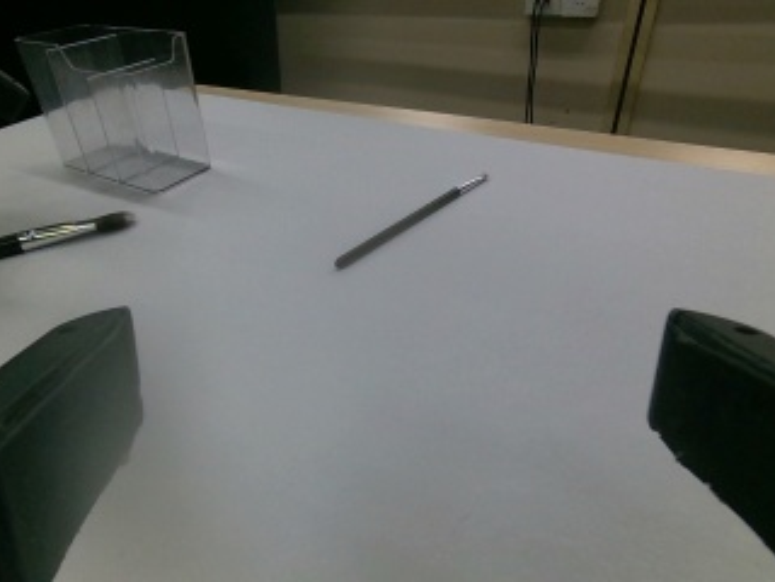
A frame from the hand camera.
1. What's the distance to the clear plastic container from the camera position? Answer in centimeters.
35.1
